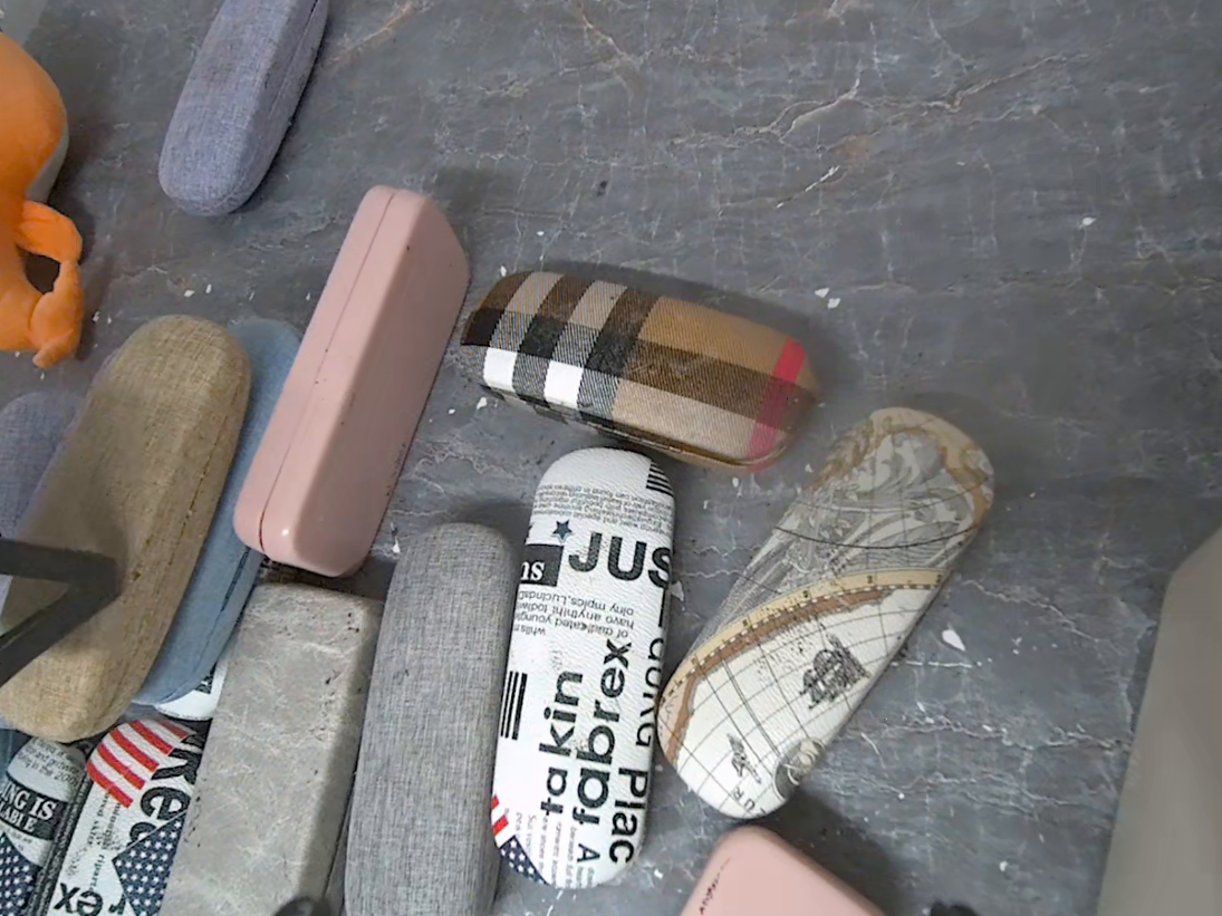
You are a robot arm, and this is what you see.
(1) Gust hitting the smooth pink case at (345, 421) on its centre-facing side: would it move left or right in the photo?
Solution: Left.
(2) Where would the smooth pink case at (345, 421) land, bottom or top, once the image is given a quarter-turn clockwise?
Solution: Top.
